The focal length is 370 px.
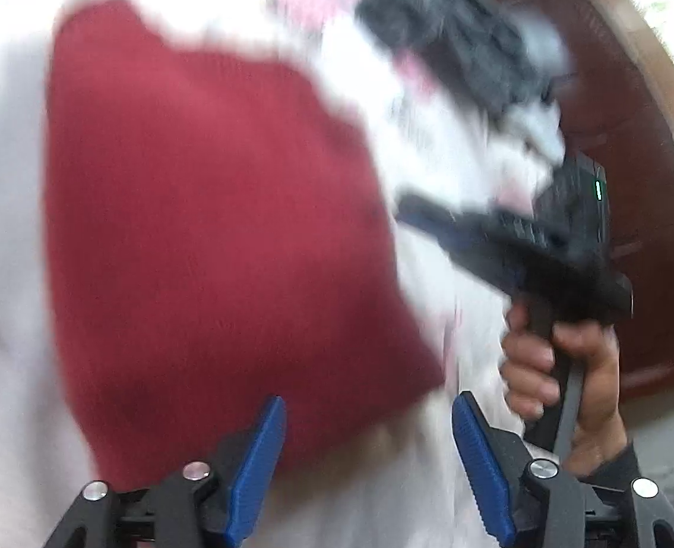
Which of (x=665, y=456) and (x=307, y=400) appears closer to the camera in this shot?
(x=307, y=400)

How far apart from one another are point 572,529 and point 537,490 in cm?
1.6

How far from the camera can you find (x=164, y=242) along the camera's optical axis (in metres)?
0.148

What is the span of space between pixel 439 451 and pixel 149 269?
0.272 m

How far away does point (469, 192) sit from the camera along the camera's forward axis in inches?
20.22

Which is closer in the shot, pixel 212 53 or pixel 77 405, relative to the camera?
pixel 77 405

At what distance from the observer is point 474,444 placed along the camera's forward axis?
0.286ft

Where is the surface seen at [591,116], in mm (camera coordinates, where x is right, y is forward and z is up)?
(732, 815, 489)

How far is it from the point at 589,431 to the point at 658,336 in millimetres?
889

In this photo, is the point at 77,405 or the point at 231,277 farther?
the point at 231,277

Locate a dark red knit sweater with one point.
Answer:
[215,251]

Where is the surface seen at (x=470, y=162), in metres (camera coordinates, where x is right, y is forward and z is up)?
(0.217, 0.560, 0.189)

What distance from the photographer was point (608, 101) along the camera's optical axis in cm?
78.3

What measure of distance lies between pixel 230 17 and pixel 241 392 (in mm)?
323

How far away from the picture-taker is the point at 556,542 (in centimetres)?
4.4

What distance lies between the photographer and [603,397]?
193mm

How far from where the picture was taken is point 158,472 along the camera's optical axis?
4.77 inches

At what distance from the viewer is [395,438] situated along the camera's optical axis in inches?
9.86
